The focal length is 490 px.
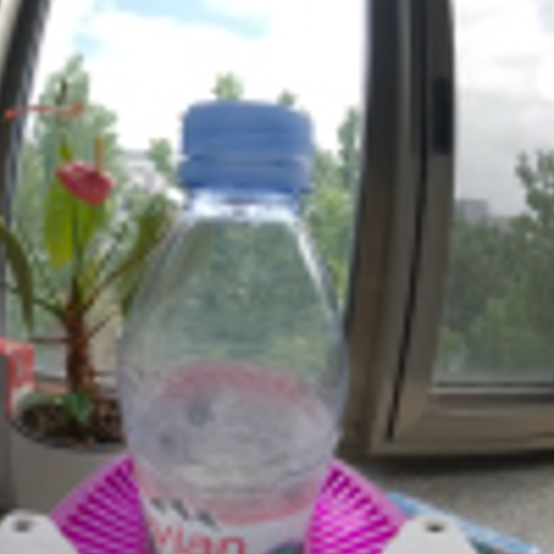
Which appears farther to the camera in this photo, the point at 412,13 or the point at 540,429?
the point at 540,429

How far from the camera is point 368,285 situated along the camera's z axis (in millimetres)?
803

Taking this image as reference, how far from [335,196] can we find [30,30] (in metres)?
0.656

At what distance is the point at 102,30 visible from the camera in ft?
2.538

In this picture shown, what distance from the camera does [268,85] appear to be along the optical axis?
0.801 m

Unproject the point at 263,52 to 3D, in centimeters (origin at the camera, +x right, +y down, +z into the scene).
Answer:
(-1.8, -39.7, 79.7)

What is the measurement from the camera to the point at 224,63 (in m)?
0.793

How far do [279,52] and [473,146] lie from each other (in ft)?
1.269

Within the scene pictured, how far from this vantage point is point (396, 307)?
73.9 centimetres

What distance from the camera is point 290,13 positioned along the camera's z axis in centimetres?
79.7

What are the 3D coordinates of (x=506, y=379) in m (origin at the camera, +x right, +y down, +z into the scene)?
(0.448, 0.199, 0.847)

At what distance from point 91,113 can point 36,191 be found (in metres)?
0.172

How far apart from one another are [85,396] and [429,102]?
64.7 cm

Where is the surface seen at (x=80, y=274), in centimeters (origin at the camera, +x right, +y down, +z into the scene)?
(-21.2, -0.2, 49.5)

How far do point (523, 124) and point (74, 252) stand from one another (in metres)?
0.810

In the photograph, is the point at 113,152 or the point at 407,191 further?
the point at 113,152

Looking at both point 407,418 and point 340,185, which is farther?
point 340,185

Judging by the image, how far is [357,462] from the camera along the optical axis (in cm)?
80.0

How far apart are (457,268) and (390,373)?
22.7 cm

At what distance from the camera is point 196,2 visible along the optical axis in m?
0.783

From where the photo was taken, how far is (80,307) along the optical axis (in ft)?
1.546
